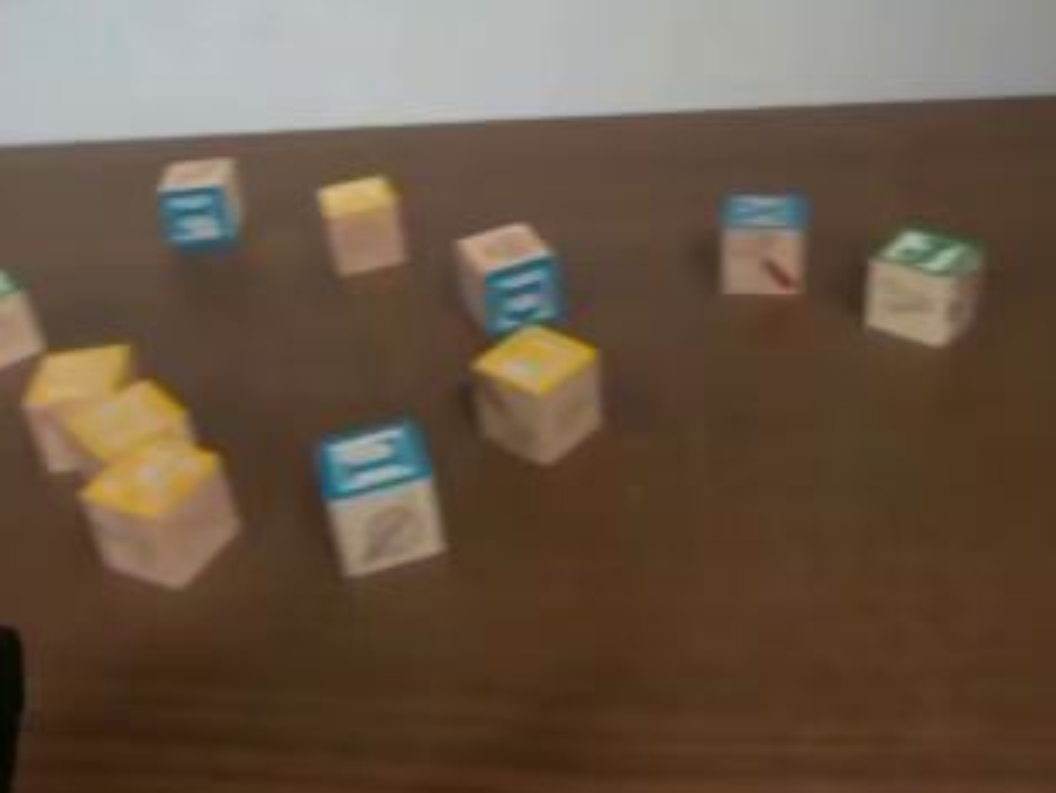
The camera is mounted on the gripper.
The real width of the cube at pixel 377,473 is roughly 3.1 cm.
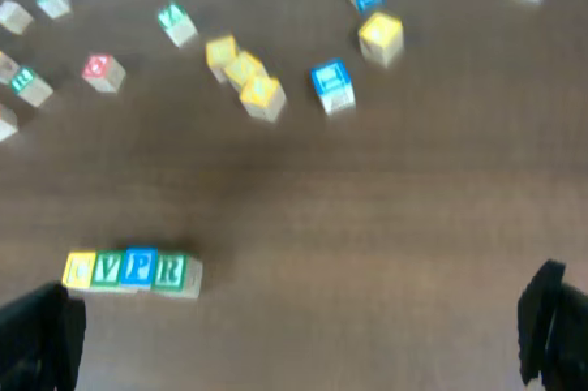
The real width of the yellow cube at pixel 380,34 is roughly 4.5 cm.
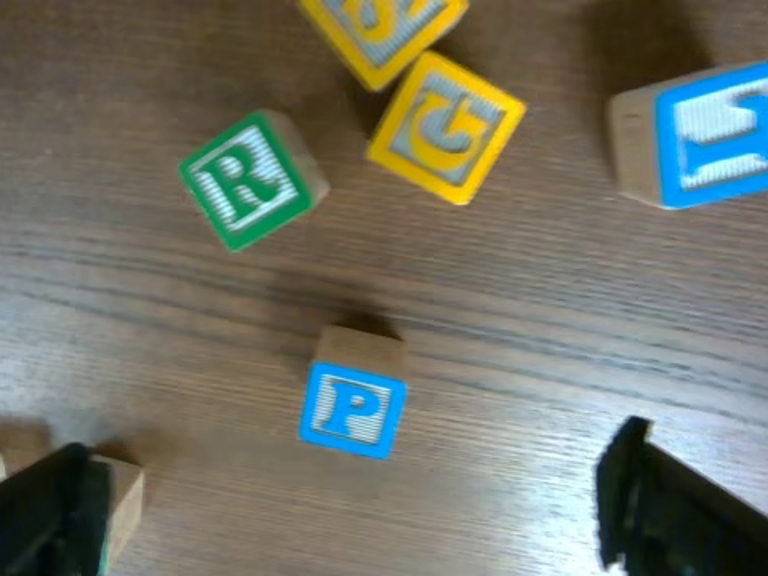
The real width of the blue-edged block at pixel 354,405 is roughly 3.0 cm.
